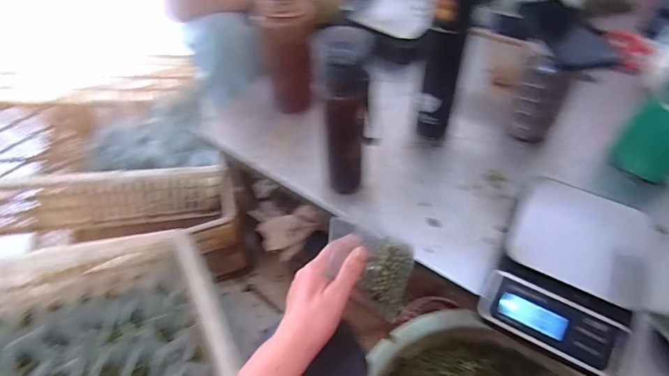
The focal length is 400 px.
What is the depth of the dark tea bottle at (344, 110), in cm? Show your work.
Opposite edges: (344, 25), (344, 194)
Actual size ~ 22.6 cm
Size in pixels = 194 - 25 = 169 px
Depth = focal length * actual size / size in pixels = 400 * 22.6 / 169 = 53.5 cm
